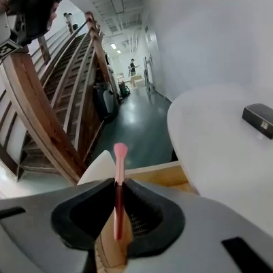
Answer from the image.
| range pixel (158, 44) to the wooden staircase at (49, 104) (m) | 2.22 |
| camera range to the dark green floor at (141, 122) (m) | 1.85 |
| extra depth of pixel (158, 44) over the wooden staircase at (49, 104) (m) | 1.10 |
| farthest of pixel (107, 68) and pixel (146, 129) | pixel (107, 68) |
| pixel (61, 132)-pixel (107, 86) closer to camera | pixel (61, 132) |
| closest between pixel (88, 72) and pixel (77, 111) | pixel (77, 111) |
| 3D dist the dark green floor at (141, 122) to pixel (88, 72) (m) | 1.29 |
